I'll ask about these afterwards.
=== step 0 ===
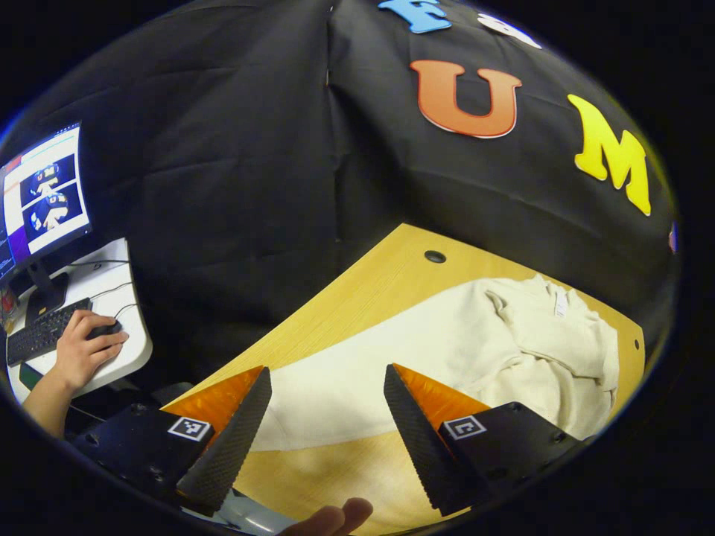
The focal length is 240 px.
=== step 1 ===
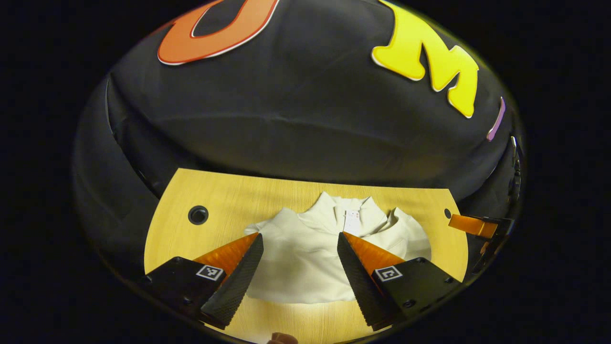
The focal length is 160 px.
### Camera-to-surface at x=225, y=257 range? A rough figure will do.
10 cm

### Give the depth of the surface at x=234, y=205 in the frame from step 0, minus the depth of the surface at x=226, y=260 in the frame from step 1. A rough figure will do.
51 cm

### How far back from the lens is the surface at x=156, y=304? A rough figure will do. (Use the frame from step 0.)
59 cm

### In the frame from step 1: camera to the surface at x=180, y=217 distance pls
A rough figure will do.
34 cm

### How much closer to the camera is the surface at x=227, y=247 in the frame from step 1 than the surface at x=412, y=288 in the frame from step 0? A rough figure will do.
33 cm

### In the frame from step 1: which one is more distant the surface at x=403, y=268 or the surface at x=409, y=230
the surface at x=409, y=230

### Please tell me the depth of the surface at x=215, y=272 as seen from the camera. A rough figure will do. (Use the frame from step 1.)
7 cm

